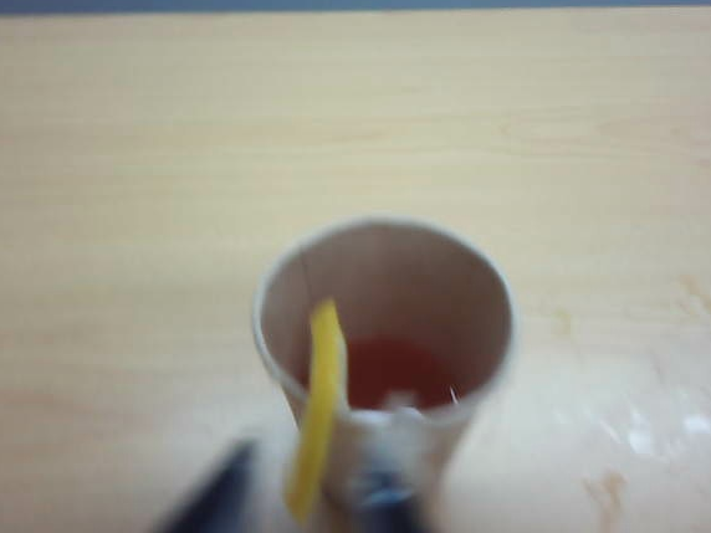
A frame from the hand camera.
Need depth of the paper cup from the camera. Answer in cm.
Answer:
About 19.5 centimetres
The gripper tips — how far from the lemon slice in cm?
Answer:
About 3.0 centimetres
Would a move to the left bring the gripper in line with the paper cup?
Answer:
Nope
